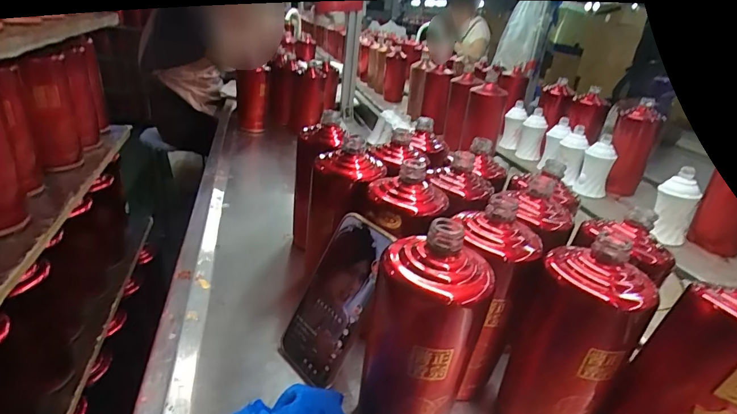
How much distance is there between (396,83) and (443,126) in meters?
0.350

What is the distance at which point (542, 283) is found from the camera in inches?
13.18

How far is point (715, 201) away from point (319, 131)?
1.954ft

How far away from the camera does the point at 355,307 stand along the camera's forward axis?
0.380m

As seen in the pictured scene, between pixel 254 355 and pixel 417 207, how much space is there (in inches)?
8.79

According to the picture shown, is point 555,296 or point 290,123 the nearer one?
point 555,296

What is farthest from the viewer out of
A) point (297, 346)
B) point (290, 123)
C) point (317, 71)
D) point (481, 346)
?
point (290, 123)

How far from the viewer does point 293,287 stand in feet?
1.675

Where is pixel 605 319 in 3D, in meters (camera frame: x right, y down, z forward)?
(0.175, 0.083, 0.310)

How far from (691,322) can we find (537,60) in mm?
1058

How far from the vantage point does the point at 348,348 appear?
0.384 m

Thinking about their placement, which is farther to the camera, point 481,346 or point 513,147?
point 513,147

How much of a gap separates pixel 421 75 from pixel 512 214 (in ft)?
2.587

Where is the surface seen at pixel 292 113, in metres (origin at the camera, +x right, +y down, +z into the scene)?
(-0.180, -0.221, 0.988)

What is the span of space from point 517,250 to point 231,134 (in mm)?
737

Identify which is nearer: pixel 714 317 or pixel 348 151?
pixel 714 317

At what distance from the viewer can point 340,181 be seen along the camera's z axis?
450 millimetres

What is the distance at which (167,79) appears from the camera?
121.0 cm

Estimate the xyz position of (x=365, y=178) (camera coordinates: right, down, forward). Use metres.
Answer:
(-0.003, -0.029, 0.438)

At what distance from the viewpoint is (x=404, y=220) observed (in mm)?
387

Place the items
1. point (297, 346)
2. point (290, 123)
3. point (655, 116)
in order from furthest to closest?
point (290, 123) > point (655, 116) > point (297, 346)

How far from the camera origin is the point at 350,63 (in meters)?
1.201

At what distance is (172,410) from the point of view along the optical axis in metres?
0.349
